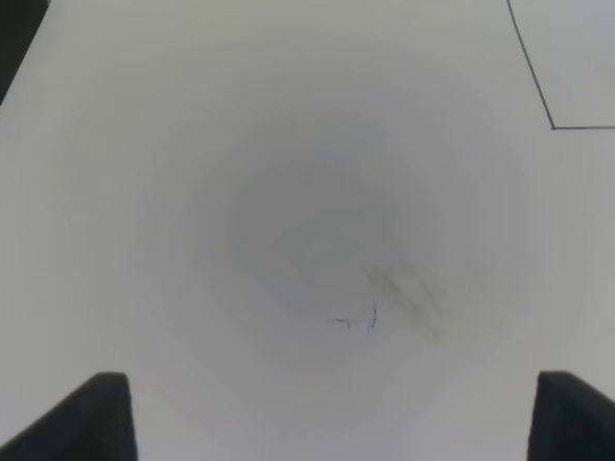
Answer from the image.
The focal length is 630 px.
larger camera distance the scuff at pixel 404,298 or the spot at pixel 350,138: The spot at pixel 350,138.
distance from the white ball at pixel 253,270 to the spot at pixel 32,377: Not in frame.
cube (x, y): Can't see any cube.
